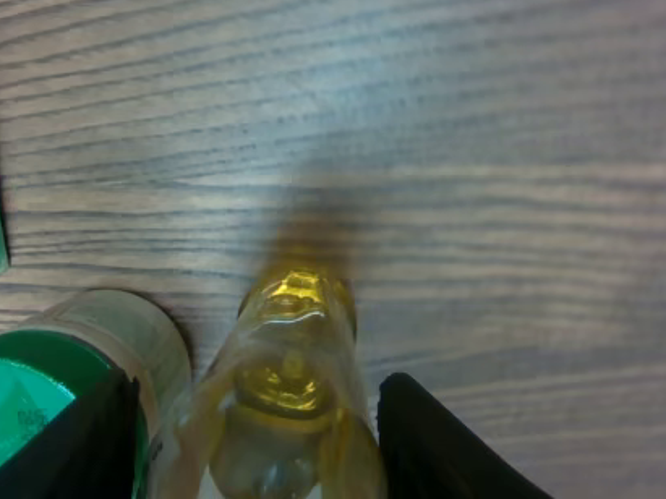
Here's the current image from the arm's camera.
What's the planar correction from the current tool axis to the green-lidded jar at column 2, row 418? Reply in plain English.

Shift 6.8cm left and 3.3cm down.

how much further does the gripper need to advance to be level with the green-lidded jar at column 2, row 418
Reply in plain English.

2.5cm more.

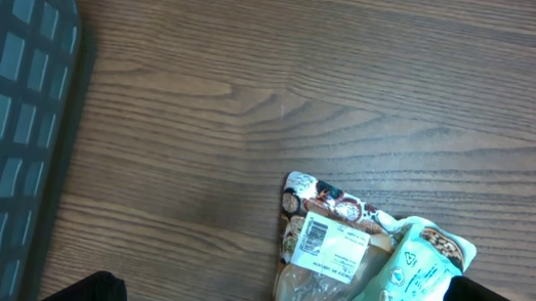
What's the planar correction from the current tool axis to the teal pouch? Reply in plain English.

Shift 8.3cm right and 10.1cm down.

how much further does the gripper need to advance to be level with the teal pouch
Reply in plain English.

9.6cm more.

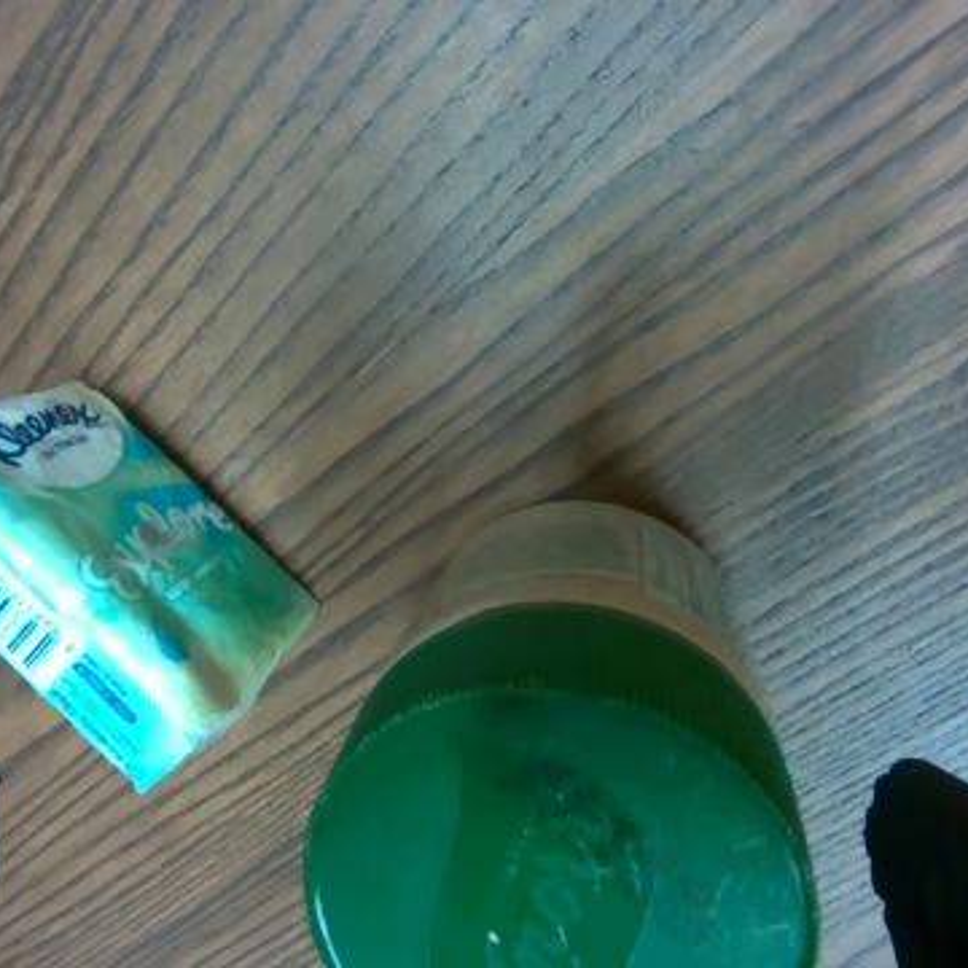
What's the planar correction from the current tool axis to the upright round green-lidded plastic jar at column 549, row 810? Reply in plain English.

Shift 1.1cm right and 0.8cm down.

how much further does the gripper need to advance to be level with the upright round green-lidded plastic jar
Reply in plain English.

0.6cm more.

